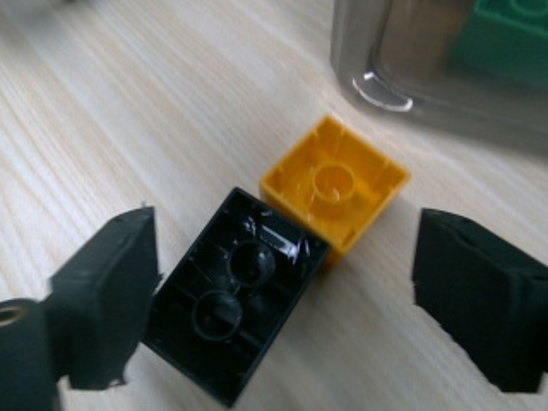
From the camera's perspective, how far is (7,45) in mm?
156

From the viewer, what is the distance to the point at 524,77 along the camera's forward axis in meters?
0.13

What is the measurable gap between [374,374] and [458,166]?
77 mm

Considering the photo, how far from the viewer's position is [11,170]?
0.13 m

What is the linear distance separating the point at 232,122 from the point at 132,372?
92 millimetres

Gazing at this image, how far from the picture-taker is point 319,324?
0.12m

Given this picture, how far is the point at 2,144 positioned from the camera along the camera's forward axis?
0.451ft

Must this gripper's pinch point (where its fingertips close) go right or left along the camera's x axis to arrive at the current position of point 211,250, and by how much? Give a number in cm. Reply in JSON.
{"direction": "left", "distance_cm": 1.9}

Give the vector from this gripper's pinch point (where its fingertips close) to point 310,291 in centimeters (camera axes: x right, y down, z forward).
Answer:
(0.9, 2.1, 0.7)

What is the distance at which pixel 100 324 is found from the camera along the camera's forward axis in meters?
0.06

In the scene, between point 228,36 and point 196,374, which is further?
point 228,36

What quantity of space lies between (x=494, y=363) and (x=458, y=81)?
0.12 m

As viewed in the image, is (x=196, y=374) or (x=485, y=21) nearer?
(x=196, y=374)

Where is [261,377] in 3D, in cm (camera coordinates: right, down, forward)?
(-0.4, 5.1, 11.0)

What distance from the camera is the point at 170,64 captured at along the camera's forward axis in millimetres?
152

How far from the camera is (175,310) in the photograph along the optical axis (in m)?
0.10

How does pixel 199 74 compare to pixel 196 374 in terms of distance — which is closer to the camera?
pixel 196 374

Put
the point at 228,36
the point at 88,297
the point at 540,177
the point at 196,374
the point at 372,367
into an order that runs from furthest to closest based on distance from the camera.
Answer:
the point at 228,36 > the point at 540,177 > the point at 372,367 > the point at 196,374 > the point at 88,297

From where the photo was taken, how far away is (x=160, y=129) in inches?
5.54

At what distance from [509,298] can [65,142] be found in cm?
14.6

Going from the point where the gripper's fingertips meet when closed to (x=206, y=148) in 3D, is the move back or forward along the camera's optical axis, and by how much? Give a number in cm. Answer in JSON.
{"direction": "forward", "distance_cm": 2.5}

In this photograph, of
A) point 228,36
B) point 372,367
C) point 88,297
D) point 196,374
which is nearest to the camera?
point 88,297

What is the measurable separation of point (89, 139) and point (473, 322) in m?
0.14

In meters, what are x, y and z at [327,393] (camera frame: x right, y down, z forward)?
(0.016, 0.055, 0.109)

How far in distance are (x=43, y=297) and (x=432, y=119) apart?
0.491ft

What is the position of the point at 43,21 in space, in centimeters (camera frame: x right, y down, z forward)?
(-10.4, -8.3, 16.1)

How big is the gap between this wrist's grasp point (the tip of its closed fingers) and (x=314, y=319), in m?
0.03
